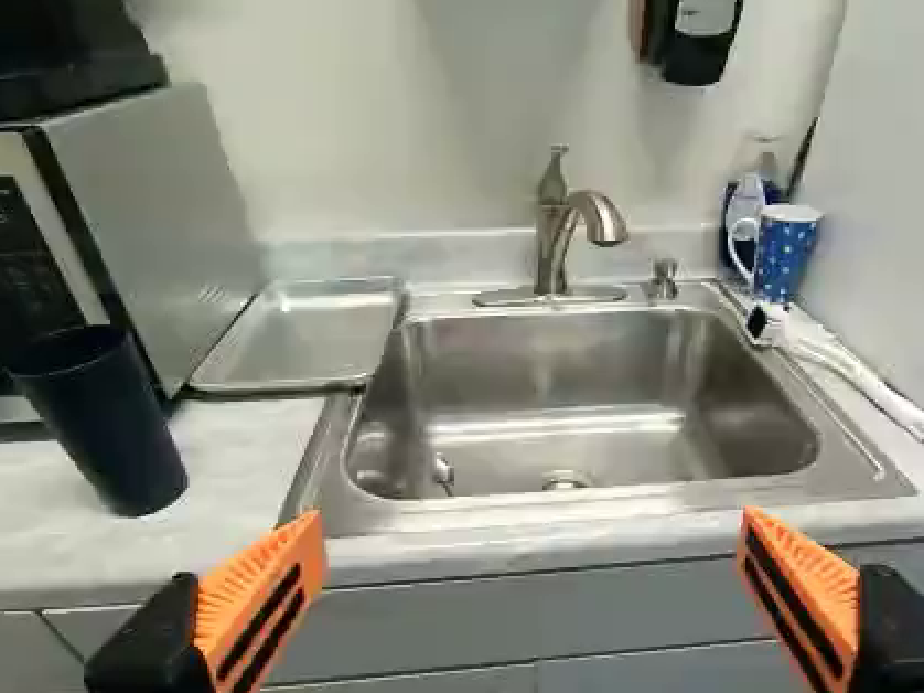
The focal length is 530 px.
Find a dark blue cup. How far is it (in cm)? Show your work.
Position in the image: (102, 427)
Opposite edges: (58, 332), (149, 513)
Size in pixels = sqrt((149 - 58)**2 + (513 - 332)**2) = 203 px
Actual size ~ 18.4 cm
Distance from the camera = focal length * actual size / size in pixels = 530 * 18.4 / 203 = 48.0 cm
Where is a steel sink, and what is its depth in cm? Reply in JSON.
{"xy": [574, 393], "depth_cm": 93.8}
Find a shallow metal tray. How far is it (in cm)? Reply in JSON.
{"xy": [305, 336], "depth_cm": 79.2}
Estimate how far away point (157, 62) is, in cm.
66.0
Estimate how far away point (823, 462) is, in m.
0.57
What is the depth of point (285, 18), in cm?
73.5
